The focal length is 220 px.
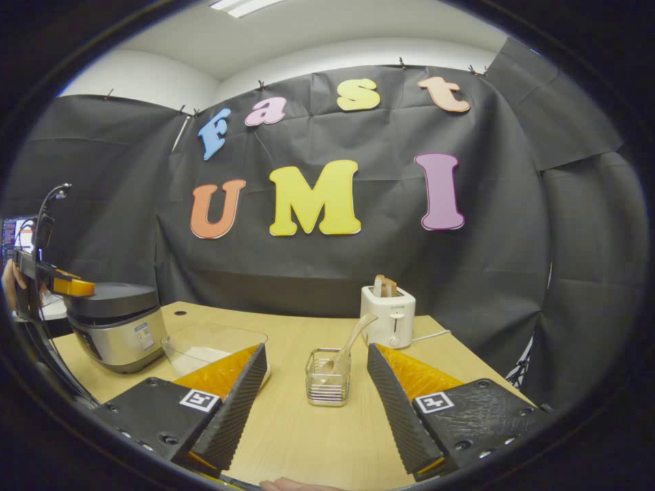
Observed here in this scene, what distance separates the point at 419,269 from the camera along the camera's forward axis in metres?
0.714

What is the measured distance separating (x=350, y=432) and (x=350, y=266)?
600mm

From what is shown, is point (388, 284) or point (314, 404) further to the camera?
point (388, 284)

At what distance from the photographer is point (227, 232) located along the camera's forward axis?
0.916 m

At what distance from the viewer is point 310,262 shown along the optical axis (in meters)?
0.809

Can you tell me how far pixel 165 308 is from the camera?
2.683 ft

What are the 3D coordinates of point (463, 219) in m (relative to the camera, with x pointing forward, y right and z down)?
(0.647, 0.451, -0.109)

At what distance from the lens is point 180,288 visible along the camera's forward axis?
0.983 m

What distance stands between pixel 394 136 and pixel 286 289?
0.782 m

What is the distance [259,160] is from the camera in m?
0.914

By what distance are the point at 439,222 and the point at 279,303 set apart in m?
0.675

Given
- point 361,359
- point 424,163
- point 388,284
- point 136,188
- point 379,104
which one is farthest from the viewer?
point 136,188

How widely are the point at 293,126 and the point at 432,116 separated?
0.594 metres

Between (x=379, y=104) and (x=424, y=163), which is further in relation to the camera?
(x=379, y=104)

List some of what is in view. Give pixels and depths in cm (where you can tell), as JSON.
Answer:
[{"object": "clear container", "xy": [210, 344]}, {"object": "wooden spoon", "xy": [353, 337], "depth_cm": 36.7}, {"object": "wire chopstick holder", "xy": [327, 385]}, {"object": "white toaster", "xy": [393, 317], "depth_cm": 49.8}, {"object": "wooden table", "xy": [306, 436]}]

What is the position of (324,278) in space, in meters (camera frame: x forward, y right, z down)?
(0.792, -0.010, 0.132)

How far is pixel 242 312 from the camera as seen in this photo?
2.798 feet

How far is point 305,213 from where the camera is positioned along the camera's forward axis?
824mm
